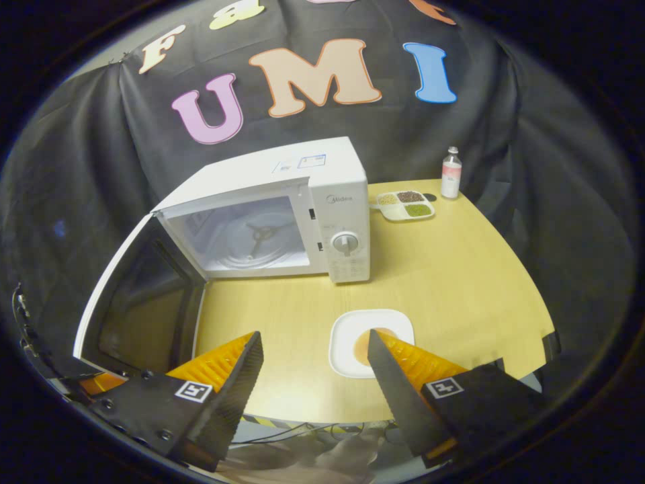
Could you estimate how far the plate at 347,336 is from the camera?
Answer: The camera is 351 mm from the plate at 347,336.
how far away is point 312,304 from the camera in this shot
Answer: 423 mm from the camera.
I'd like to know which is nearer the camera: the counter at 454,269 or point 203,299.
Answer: Pretty sure it's the counter at 454,269.
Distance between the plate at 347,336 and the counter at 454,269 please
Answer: I get 285 mm.
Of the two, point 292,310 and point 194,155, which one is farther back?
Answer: Point 194,155 is the more distant one.
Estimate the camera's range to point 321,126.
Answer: Approximately 598 mm.
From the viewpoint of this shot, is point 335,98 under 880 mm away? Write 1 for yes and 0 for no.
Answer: 1
